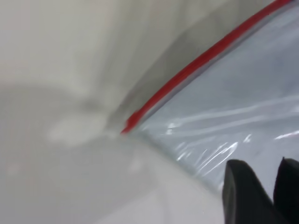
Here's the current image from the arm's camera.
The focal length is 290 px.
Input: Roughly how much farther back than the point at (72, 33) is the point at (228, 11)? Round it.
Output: It's 5 centimetres deeper.
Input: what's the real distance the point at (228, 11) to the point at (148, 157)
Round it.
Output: About 16 centimetres apart.
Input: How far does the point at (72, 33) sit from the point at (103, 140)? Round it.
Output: Approximately 9 centimetres.
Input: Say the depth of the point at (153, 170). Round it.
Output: About 26 centimetres from the camera.
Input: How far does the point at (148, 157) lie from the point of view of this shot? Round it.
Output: Maybe 26 centimetres.
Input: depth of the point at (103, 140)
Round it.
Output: Looks like 25 centimetres.
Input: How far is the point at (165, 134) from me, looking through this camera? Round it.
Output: About 27 centimetres from the camera.
